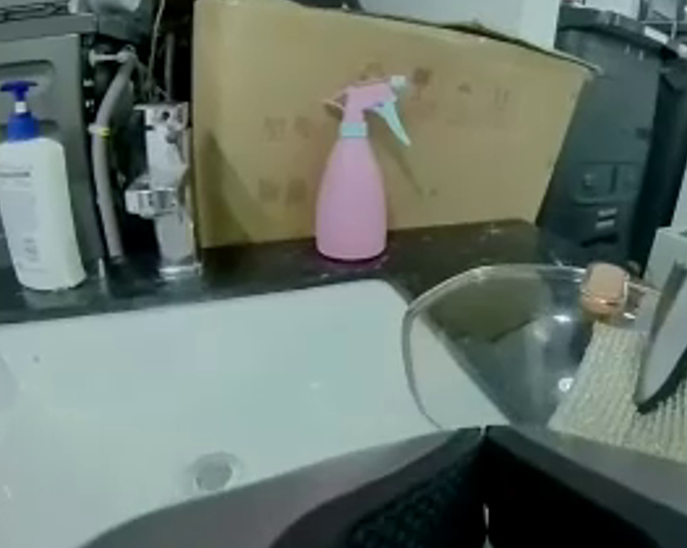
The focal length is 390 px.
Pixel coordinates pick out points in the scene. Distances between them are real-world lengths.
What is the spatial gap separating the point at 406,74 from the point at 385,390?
356mm

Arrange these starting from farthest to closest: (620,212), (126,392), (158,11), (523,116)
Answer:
(620,212), (158,11), (523,116), (126,392)

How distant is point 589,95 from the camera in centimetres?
88.2

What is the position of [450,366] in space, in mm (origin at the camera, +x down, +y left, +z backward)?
(71, -78, -287)

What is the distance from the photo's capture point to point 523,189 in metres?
0.580

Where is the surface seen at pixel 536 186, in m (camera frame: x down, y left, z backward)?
(-0.146, -0.314, -0.587)

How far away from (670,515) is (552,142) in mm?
619

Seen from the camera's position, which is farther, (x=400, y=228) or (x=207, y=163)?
(x=400, y=228)

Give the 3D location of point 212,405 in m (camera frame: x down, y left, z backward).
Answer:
(0.089, 0.091, -0.276)

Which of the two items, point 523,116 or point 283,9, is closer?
point 283,9

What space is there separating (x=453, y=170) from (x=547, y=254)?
0.579 ft

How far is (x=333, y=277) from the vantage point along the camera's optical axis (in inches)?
17.15

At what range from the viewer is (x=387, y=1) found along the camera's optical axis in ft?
4.243

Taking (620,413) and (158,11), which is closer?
(620,413)

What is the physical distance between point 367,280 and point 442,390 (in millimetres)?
193

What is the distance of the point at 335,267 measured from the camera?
1.495 ft

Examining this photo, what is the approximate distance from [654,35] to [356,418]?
1.251 metres

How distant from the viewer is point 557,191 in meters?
0.986

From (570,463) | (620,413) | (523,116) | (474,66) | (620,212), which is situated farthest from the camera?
(620,212)

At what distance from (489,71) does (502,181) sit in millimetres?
176

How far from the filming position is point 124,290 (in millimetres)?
408

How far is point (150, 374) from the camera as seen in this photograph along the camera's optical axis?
1.010ft

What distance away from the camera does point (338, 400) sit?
0.274 meters
